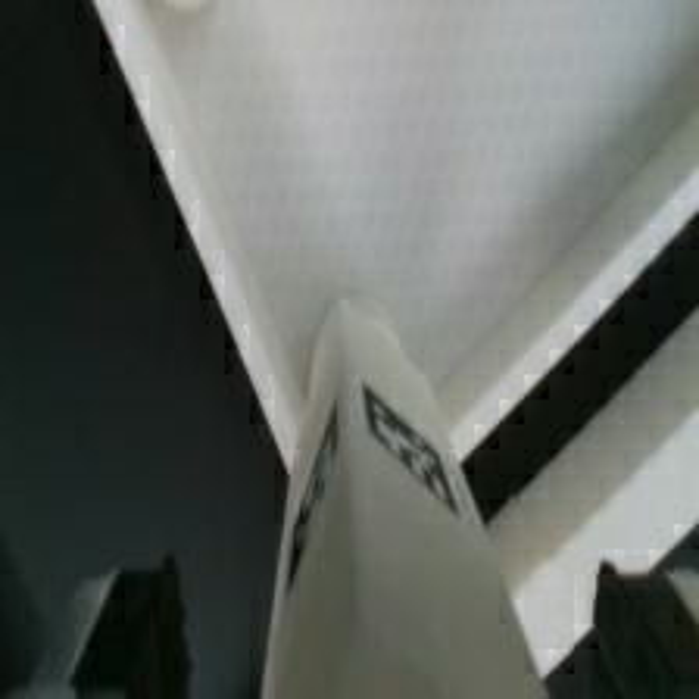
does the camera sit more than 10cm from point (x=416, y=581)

no

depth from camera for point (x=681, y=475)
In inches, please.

6in

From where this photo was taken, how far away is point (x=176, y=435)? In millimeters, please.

181mm

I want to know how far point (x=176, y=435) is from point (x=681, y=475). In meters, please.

0.17m

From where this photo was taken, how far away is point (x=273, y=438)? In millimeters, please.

183mm

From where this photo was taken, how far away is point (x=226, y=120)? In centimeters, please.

17cm

